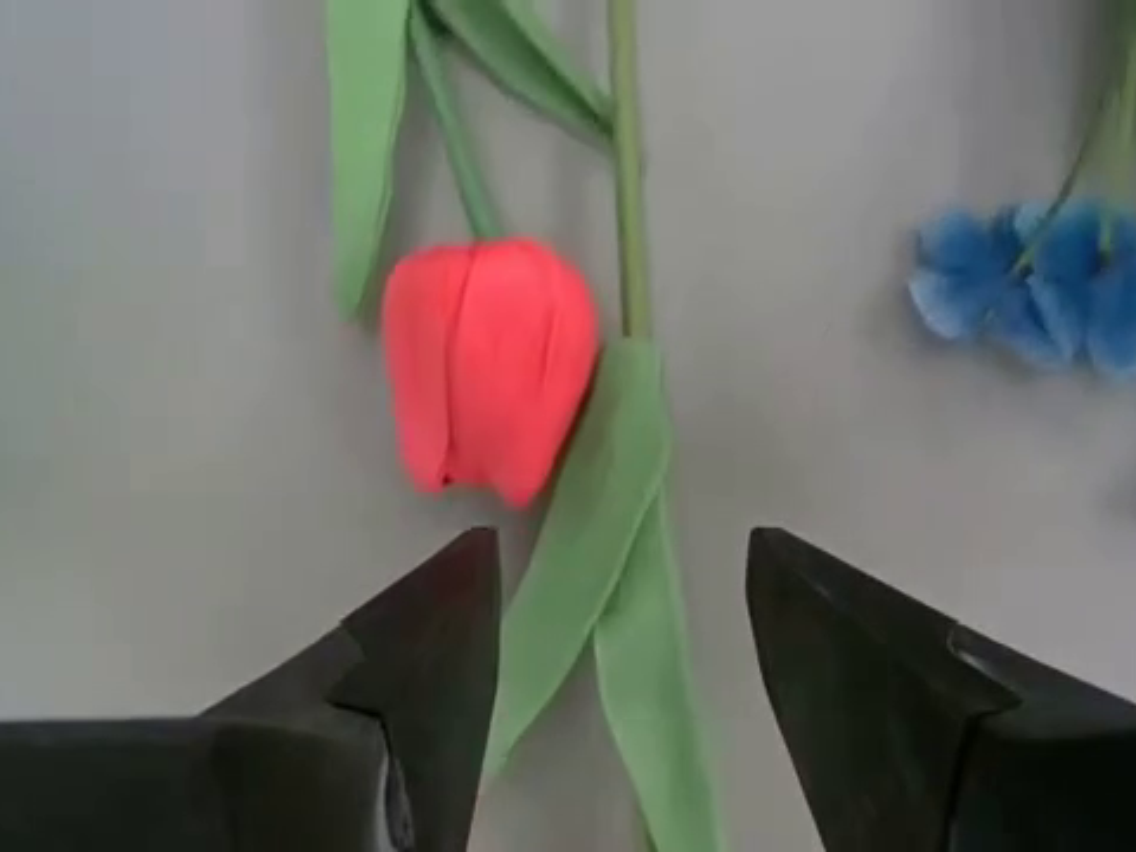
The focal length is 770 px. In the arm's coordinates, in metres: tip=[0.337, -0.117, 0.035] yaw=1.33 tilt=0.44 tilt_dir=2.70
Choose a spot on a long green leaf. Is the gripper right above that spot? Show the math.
Long green leaf: at (595, 533)
Spot straight below the gripper: (596, 553)
Gap right in the image ≈ -0.001 m
Gap up in the image ≈ 0.004 m
Image right, in the arm's axes = (cos(yaw), sin(yaw)) = (cos(1.33), sin(1.33)) = (0.238, 0.971)
Image up, in the arm's axes = (-sin(yaw), cos(yaw)) = (-0.971, 0.238)
Move = gap right * image right + gap up * image up = -0.001 * (0.238, 0.971) + 0.004 * (-0.971, 0.238) = (-0.004, 0.000) m
New position = tip + move = (0.337, -0.117) + (-0.004, 0.000) = (0.333, -0.117) m
Length of the move = sqrt((-0.004)^2 + 0.000^2) = 0.004 m
Lined up (within 0.02 m)? 0.004 < 0.02, so yes
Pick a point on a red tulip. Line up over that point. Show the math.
Red tulip: at (488, 368)
Spot straight below the gripper: (596, 553)
Gap right in the image ≈ -0.020 m
Gap up in the image ≈ 0.031 m
Image right, in the arm's axes = (cos(yaw), sin(yaw)) = (cos(1.33), sin(1.33)) = (0.238, 0.971)
Image up, in the arm's axes = (-sin(yaw), cos(yaw)) = (-0.971, 0.238)
Move = gap right * image right + gap up * image up = -0.020 * (0.238, 0.971) + 0.031 * (-0.971, 0.238) = (-0.035, -0.012) m
New position = tip + move = (0.337, -0.117) + (-0.035, -0.012) = (0.302, -0.129) m
Length of the move = sqrt((-0.035)^2 + (-0.012)^2) = 0.037 m
Lined up already (within 0.02 m)? 0.037 >= 0.02, so no
